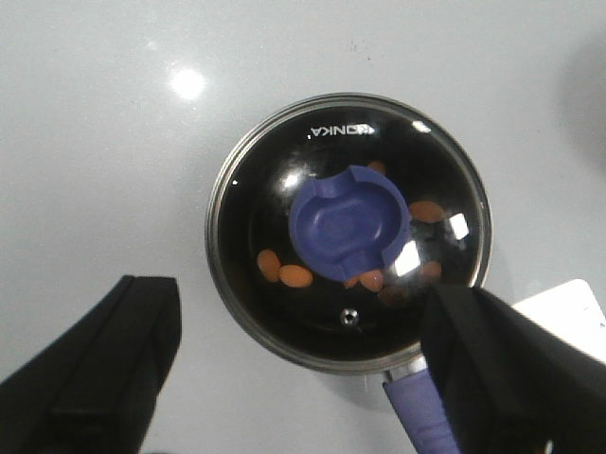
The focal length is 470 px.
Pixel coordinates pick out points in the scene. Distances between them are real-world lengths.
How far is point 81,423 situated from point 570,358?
0.080m

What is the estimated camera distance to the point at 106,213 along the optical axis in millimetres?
383

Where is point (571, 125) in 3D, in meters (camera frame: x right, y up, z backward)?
(0.209, 0.065, -0.368)

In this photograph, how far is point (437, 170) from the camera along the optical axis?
282mm

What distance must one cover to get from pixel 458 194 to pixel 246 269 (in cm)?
13.6

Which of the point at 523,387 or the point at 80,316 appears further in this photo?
the point at 80,316

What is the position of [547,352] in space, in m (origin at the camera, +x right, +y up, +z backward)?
(0.043, -0.025, -0.083)

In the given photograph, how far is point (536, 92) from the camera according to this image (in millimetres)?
373

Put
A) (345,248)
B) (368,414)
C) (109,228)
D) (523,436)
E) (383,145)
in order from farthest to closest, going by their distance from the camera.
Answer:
(109,228) > (368,414) > (383,145) > (345,248) > (523,436)

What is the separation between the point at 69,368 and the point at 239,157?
0.726 feet

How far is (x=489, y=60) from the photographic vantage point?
37.8 centimetres

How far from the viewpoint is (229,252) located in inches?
11.34

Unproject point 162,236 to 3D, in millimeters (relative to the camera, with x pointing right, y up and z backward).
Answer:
(-114, -23, -378)

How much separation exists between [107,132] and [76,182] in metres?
0.048

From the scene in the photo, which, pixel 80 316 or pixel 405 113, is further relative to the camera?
pixel 80 316

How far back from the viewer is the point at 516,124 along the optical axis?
371mm

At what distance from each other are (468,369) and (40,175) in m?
0.394

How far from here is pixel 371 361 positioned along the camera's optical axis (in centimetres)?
27.4

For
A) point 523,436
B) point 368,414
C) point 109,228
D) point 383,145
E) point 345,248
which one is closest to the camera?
point 523,436

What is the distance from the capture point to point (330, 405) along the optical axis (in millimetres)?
356

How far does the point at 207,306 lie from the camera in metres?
0.370

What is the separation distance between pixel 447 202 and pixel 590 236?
0.154m
